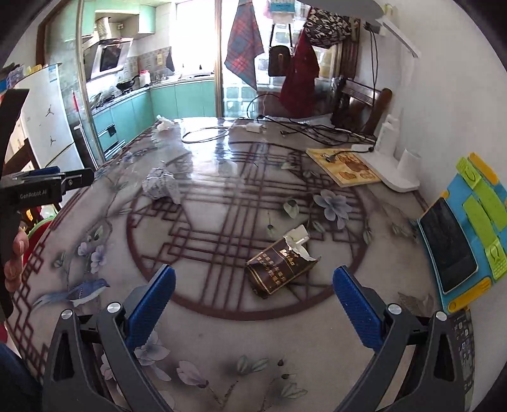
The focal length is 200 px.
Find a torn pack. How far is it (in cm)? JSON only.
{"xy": [280, 269], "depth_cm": 20.4}
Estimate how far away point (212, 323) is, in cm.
18.4
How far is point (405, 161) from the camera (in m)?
0.37
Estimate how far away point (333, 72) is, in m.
0.83
